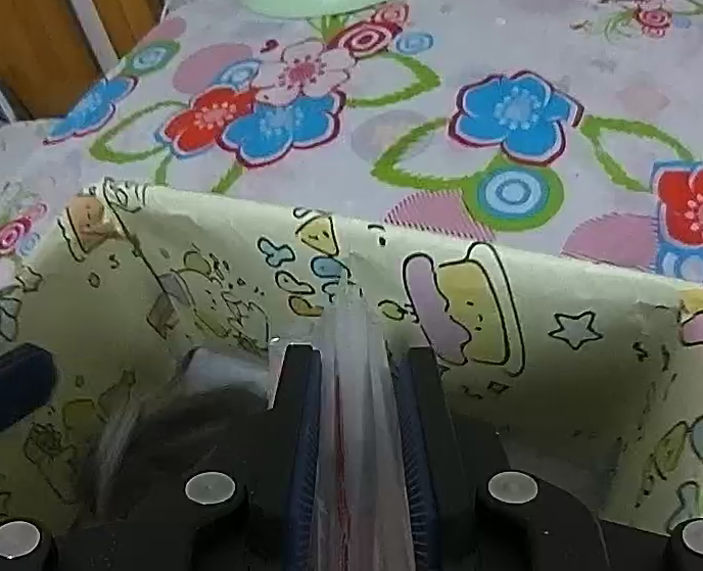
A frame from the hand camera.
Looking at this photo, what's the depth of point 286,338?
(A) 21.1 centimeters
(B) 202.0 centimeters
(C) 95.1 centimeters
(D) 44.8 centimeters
A
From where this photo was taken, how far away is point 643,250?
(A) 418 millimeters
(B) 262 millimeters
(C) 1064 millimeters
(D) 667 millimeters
B
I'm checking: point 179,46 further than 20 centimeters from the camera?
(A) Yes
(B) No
A
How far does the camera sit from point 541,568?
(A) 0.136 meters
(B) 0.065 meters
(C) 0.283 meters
B
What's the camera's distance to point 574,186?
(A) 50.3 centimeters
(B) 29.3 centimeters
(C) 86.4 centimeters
B
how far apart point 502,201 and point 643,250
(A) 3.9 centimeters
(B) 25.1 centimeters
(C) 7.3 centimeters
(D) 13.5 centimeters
C
